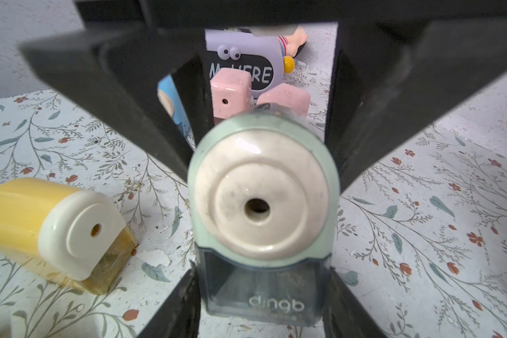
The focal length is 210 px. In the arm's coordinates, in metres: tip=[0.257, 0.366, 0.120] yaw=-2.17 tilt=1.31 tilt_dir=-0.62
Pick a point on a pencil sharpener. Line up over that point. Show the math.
Pencil sharpener: pixel (261, 192)
Where the gripper would land: (262, 282)
Error right in the picture ~ -0.003 m
Error up in the picture ~ 0.005 m
Picture right, in the arm's axes = (cos(yaw), sin(yaw)) = (cos(-2.17), sin(-2.17)) = (-0.564, -0.826)
Picture up, in the arm's axes = (-sin(yaw), cos(yaw)) = (0.826, -0.564)
Move = error right * picture right + error up * picture up = -0.003 * (-0.564, -0.826) + 0.005 * (0.826, -0.564) = (0.006, 0.000) m
Target = tip + move = (0.257, 0.366) + (0.006, 0.000) = (0.263, 0.366) m
Length of the move = sqrt(0.006**2 + 0.000**2) = 0.006 m
Lined up before moving (within 0.02 m)? 0.006 < 0.02, so yes
